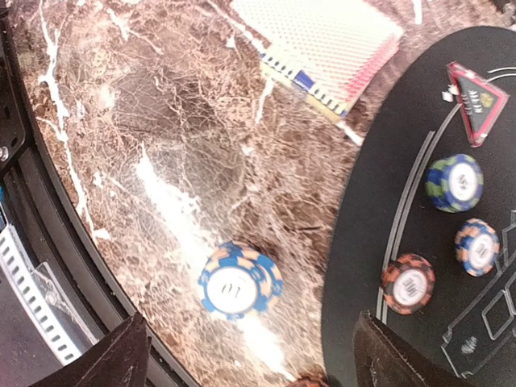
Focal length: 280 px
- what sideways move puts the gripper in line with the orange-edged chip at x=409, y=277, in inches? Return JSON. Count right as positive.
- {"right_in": 4.2}
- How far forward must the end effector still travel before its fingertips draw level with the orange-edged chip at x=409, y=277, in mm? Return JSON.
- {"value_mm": 60}
